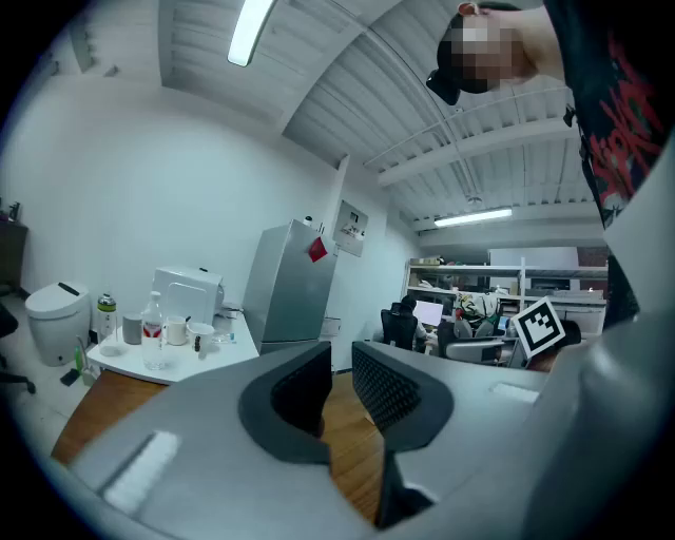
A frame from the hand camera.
(1) closer one? the point at x=242, y=213 / the point at x=357, y=312
Solution: the point at x=242, y=213
(2) Which is nearer to us in this shot, the point at x=254, y=232 or the point at x=340, y=296?
Solution: the point at x=254, y=232
(3) What is the depth value of the point at x=371, y=130?
Solution: approximately 1.54m
(4) Tell me the distance from the viewpoint to the point at x=300, y=206.
Solution: approximately 1.73m
(5) Estimate the camera's range to the point at x=327, y=335.
Solution: approximately 1.72m
